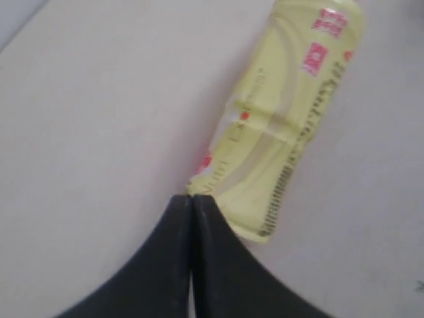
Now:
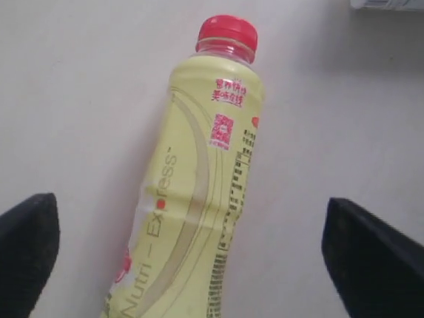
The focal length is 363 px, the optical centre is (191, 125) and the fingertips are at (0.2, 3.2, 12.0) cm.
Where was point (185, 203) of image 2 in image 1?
[266, 117]
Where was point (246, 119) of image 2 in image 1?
[339, 51]
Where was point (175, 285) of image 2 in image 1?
[245, 180]
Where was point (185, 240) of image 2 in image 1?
[261, 148]
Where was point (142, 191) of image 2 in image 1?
[228, 106]
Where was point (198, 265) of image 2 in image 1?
[268, 170]
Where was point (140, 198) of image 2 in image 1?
[227, 110]
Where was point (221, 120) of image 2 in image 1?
[316, 48]
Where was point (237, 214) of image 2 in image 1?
[310, 136]
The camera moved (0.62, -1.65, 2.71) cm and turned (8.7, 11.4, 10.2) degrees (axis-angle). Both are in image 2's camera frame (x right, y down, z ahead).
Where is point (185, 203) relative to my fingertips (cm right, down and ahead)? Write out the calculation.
Match in image 1: (266, 117)
Lens distortion: small
Corrected for the turn = (266, 117) rotated by (-8.7, -11.4, -10.2) degrees = (196, 165)
Disparity in y = 165 − 203 = -38 px
Pixels from centre = 165 − 125 = 40 px
Depth = (focal length × move down − pixels from centre × move ahead) ÷ disparity = (363 × (-1.65) − 40 × 2.71) ÷ (-38) = (-598.95 − 108.4) ÷ (-38) = -707.35 ÷ (-38) = 18.6 cm
Right of the camera = (x − centre x) × depth ÷ focal length = (185 − 191) × 18.6 ÷ 363 = -0.3 cm
Down from the camera = (y − centre y) × depth ÷ focal length = (203 − 125) × 18.6 ÷ 363 = 4.0 cm
Offset = (right, down, depth) − fingertips = (-0.3, 4.0, 18.6) − (0.2, 3.2, 12.0) = (-0.5, 0.8, 6.6) cm
Between the fingers? no
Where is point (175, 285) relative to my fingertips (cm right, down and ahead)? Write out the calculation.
Match in image 1: (245, 180)
Lens distortion: small
Corrected for the turn = (245, 180) rotated by (-8.7, -11.4, -10.2) degrees = (187, 233)
Disparity in y = 233 − 285 = -52 px
Pixels from centre = 233 − 125 = 108 px
Depth = (focal length × move down − pixels from centre × move ahead) ÷ disparity = (363 × (-1.65) − 108 × 2.71) ÷ (-52) = (-598.95 − 292.68) ÷ (-52) = -891.63 ÷ (-52) = 17.1 cm
Right of the camera = (x − centre x) × depth ÷ focal length = (175 − 191) × 17.1 ÷ 363 = -0.8 cm
Down from the camera = (y − centre y) × depth ÷ focal length = (285 − 125) × 17.1 ÷ 363 = 7.5 cm
Offset = (right, down, depth) − fingertips = (-0.8, 7.5, 17.1) − (0.2, 3.2, 12.0) = (-1.0, 4.3, 5.1) cm
Between the fingers? no
